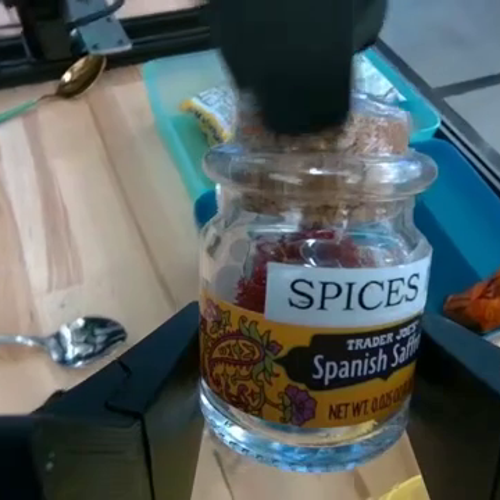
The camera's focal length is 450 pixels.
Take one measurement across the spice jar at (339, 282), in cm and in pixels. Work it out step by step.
Real span ~ 3.9 cm
Edge pixels: (201, 277), (426, 286)
Span in the image = sqrt((426 - 201)**2 + (286 - 277)**2) = 225 px
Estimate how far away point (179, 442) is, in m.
0.079
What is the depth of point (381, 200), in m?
0.072
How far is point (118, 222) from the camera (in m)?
0.418
